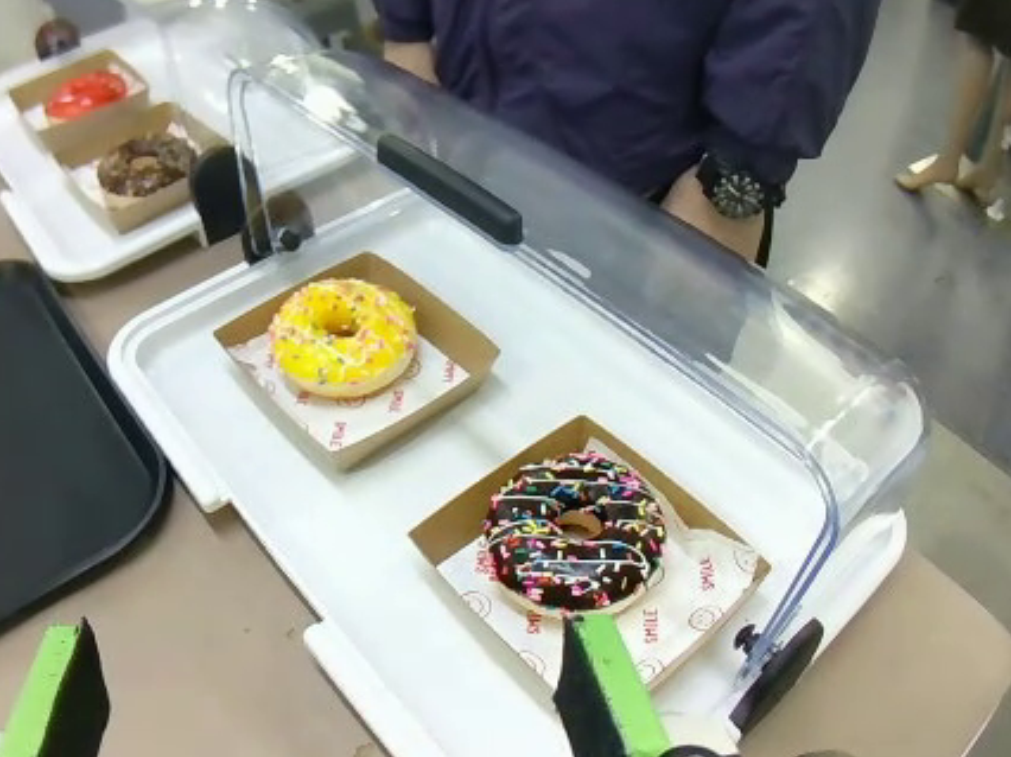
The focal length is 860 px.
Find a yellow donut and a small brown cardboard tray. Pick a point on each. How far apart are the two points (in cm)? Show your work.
Yellow donut: pixel (345, 331), depth: about 53.2 cm
Small brown cardboard tray: pixel (456, 354), depth: about 53.2 cm
Difference in the image plane: about 7.1 cm
Depth difference = 53.2 - 53.2 = 0.0 cm
Total distance = sqrt(difference in the image plane^2 + depth difference^2) = sqrt(7.1^2 + 0.0^2) = 7.1 cm
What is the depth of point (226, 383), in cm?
54.2
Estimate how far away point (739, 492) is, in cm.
45.0
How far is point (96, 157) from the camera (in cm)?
76.9
